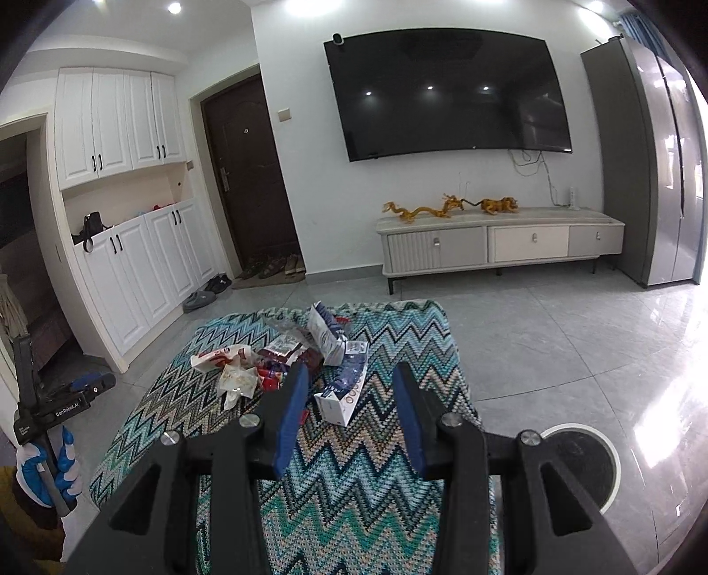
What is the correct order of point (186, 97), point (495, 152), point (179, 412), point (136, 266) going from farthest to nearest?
point (186, 97) → point (136, 266) → point (495, 152) → point (179, 412)

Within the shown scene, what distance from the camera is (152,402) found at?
0.404 meters

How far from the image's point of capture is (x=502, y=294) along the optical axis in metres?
1.384

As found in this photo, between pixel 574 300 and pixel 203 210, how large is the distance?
3067 mm

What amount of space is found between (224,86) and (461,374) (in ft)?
9.548

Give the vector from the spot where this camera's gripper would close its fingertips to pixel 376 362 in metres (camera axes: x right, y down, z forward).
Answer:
(0.042, 0.068, 0.303)

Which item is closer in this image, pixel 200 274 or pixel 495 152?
pixel 495 152

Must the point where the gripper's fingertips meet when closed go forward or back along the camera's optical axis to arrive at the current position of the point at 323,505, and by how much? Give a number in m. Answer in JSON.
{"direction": "forward", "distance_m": 0.100}

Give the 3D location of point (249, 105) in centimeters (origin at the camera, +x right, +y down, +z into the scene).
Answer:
(-95.6, -181.9, 196.3)

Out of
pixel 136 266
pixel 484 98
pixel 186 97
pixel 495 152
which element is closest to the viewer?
pixel 484 98

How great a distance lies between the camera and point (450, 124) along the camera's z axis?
4.291ft

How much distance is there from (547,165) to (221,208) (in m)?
2.883

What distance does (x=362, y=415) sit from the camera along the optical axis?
34.0cm

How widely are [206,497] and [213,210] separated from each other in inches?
103.44

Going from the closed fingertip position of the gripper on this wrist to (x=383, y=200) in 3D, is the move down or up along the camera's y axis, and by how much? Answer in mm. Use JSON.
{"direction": "up", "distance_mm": 657}

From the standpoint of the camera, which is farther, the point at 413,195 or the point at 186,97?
the point at 186,97

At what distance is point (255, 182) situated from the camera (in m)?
2.326

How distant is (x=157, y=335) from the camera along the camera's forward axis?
1.756 m

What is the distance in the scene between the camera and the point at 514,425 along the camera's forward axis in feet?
2.247

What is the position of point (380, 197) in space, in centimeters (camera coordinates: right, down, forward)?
(19.1, -63.6, 163.4)

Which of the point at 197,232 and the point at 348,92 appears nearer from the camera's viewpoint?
the point at 348,92

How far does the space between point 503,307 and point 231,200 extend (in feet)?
8.376

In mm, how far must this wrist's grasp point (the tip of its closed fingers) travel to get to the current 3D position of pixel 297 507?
226

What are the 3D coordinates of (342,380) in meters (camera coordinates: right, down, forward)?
(-0.010, 0.109, 0.346)

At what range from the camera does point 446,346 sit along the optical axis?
428 millimetres

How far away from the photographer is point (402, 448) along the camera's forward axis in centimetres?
28.1

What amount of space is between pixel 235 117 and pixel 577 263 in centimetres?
321.8
